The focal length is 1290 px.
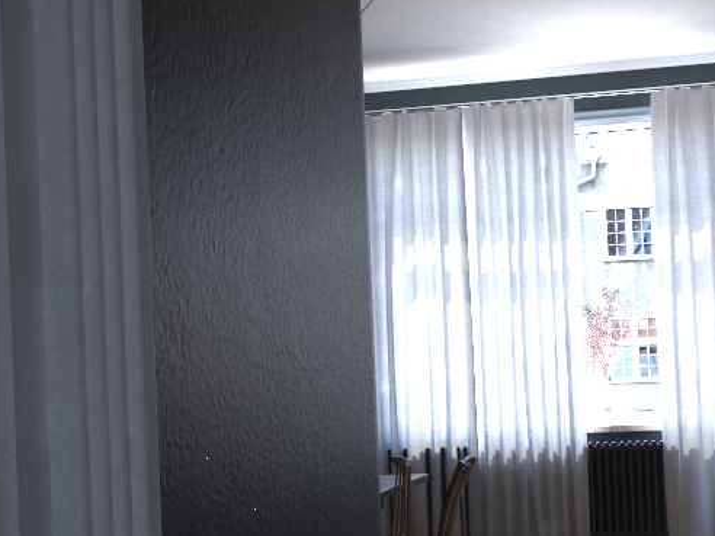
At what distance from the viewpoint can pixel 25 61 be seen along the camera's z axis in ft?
3.61

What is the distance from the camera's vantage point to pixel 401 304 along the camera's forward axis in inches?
307

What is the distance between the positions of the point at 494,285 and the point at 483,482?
1173 millimetres

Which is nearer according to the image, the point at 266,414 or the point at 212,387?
the point at 212,387

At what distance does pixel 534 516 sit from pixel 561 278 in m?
1.41

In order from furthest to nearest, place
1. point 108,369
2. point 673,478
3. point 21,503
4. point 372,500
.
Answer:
point 673,478 → point 372,500 → point 108,369 → point 21,503

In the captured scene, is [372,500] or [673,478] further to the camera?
[673,478]

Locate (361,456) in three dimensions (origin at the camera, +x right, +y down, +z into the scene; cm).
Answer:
(1, 31, 211)

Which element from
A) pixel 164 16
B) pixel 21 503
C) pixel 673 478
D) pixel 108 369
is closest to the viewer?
pixel 21 503

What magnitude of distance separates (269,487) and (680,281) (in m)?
6.03

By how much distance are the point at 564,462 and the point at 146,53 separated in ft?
20.9

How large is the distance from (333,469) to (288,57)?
0.61 meters

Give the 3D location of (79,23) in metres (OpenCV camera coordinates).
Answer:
(-0.23, -0.20, 1.12)

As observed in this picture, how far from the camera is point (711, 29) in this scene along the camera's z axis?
711cm

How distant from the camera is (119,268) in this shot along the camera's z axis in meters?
1.11

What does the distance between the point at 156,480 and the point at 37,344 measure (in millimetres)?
156

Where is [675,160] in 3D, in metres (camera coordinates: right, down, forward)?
(1.83, -0.62, 7.41)

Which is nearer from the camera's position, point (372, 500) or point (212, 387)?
point (212, 387)

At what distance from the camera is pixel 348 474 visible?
79.4 inches

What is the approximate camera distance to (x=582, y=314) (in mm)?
7513

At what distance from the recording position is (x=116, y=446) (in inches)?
43.1

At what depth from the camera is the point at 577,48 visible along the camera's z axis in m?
7.42

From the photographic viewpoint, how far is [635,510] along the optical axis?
7.45 meters
